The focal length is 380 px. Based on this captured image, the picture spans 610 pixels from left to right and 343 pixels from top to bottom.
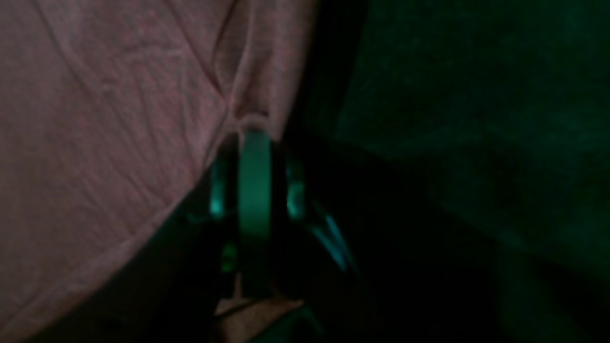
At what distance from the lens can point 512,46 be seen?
9.4 centimetres

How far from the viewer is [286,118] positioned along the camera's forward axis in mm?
113

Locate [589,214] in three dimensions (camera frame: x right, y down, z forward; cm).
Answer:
(6.3, 1.0, 9.0)

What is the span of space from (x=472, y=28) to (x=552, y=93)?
2.3 centimetres

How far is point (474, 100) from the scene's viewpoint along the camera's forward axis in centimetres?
10.0

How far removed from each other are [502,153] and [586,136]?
1.7 centimetres

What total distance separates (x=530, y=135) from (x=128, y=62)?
0.146 m

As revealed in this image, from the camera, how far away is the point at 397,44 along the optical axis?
0.328ft

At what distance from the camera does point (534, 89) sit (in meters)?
0.093

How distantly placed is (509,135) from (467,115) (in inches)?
0.42

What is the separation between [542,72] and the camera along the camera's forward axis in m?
0.092

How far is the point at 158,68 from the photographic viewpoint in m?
0.150

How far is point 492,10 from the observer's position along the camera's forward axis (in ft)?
0.308

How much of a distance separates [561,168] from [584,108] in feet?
0.044

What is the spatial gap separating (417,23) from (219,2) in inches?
2.71

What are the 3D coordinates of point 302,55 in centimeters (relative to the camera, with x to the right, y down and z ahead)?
(-0.1, -3.2, 10.8)

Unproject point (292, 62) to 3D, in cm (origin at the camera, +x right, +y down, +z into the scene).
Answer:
(-0.4, -3.0, 10.9)

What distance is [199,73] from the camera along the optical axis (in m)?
0.139
